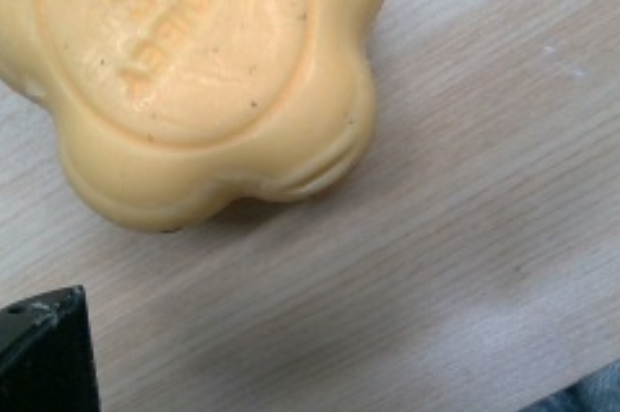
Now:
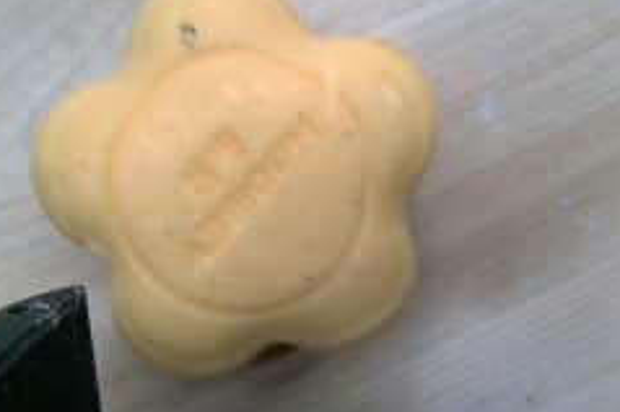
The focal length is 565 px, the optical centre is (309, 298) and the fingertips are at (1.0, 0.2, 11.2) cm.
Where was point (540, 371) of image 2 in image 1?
[528, 239]
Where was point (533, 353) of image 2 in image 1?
[519, 220]
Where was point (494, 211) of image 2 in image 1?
[471, 64]
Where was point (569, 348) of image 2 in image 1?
[558, 213]
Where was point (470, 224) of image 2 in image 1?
[446, 79]
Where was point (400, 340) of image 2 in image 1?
[378, 210]
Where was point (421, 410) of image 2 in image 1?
[403, 285]
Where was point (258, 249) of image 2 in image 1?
[200, 74]
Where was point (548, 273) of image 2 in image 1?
[533, 131]
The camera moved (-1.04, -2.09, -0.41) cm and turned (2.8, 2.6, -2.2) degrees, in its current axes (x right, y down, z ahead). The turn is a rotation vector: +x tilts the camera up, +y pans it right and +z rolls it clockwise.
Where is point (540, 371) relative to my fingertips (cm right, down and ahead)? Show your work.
Match in image 1: (528, 239)
Lens distortion: small
Corrected for the turn = (528, 239) rotated by (-2.8, -2.6, 2.2) degrees = (500, 275)
Parallax in y = 275 - 371 = -96 px
Pixels from centre = 275 - 298 = -23 px
Depth = (focal length * move down - pixels from centre * move ahead) / parallax = (565 * (-2.09) - (-23) * (-0.41)) / (-96) = (-1180.85 - 9.43) / (-96) = -1190.28 / (-96) = 12.4 cm
Right of the camera = (x - centre x) * depth / focal length = (540 - 309) * 12.4 / 565 = 5.1 cm
Down from the camera = (y - centre y) * depth / focal length = (371 - 298) * 12.4 / 565 = 1.6 cm
Offset = (right, down, depth) - fingertips = (5.1, 1.6, 12.4) - (1.0, 0.2, 11.2) = (4.1, 1.4, 1.2) cm
Between the fingers? maybe
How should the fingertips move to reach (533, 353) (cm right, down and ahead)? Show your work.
Match in image 1: (519, 220)
Lens distortion: small
Corrected for the turn = (519, 220) rotated by (-2.8, -2.6, 2.2) degrees = (492, 256)
Parallax in y = 256 - 353 = -97 px
Pixels from centre = 256 - 298 = -42 px
Depth = (focal length * move down - pixels from centre * move ahead) / parallax = (565 * (-2.09) - (-42) * (-0.41)) / (-97) = (-1180.85 - 17.22) / (-97) = -1198.07 / (-97) = 12.4 cm
Right of the camera = (x - centre x) * depth / focal length = (533 - 309) * 12.4 / 565 = 4.9 cm
Down from the camera = (y - centre y) * depth / focal length = (353 - 298) * 12.4 / 565 = 1.2 cm
Offset = (right, down, depth) - fingertips = (4.9, 1.2, 12.4) - (1.0, 0.2, 11.2) = (3.9, 1.0, 1.2) cm
Between the fingers? maybe
